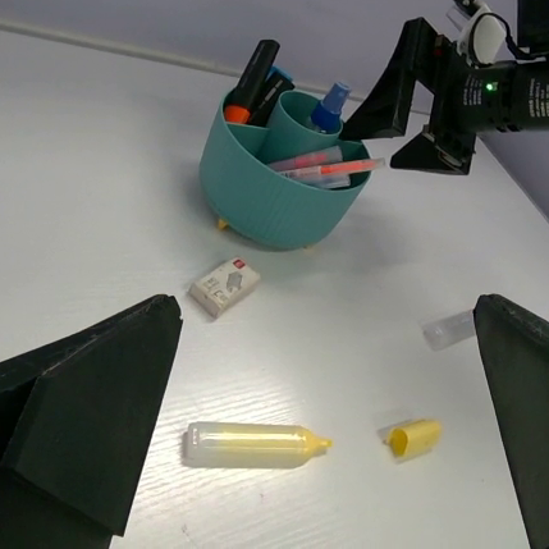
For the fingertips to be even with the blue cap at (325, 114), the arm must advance twenty-eight centimetres.
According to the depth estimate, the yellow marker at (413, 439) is thirty-eight centimetres from the camera.
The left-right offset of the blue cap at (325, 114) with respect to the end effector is one centimetre left.
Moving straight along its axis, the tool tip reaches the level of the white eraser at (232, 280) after fifteen centimetres.
